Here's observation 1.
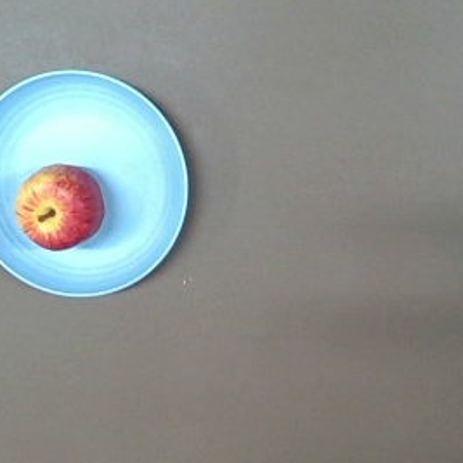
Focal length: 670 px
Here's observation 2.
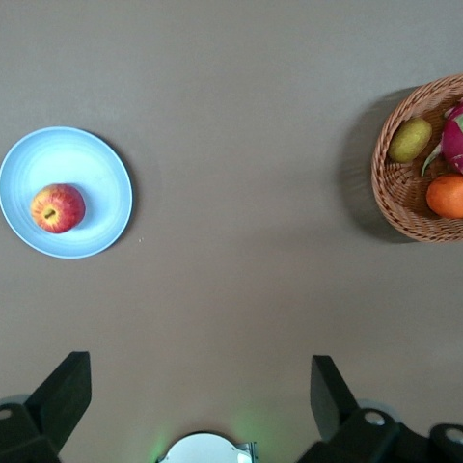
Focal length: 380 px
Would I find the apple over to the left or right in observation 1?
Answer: left
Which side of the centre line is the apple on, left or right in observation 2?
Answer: left
